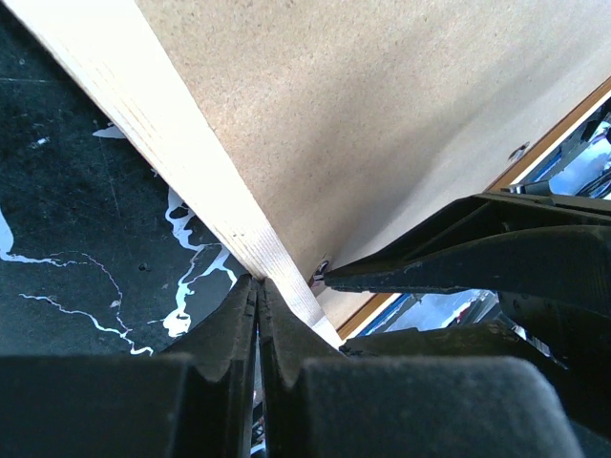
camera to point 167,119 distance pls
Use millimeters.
85 millimeters.

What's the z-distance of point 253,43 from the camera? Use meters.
0.094 meters.

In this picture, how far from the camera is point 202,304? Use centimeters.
16.8 centimeters.

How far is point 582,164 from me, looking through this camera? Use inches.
24.9 inches.

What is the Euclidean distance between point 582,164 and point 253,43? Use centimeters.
67.8 centimeters.

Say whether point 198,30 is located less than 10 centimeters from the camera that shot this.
Yes.

